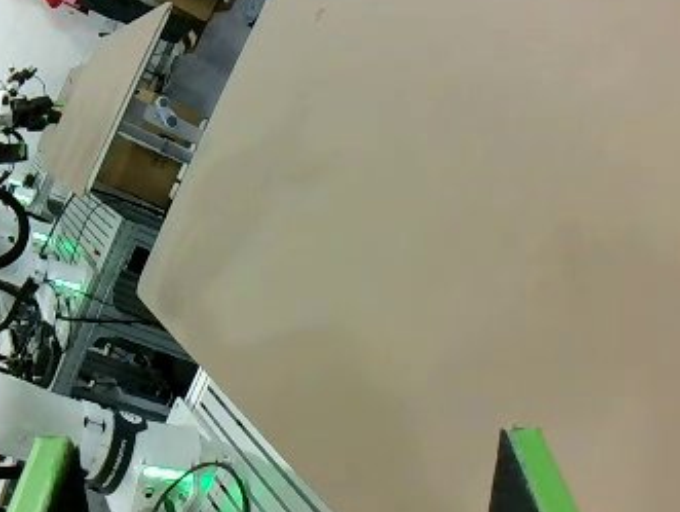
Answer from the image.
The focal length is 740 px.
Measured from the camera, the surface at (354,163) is 778 millimetres away.
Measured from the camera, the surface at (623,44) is 520 millimetres away.
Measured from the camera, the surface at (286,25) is 1096 millimetres away.
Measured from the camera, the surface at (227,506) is 983 millimetres away.
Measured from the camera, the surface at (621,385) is 425 millimetres away.
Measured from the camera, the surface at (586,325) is 464 millimetres away.
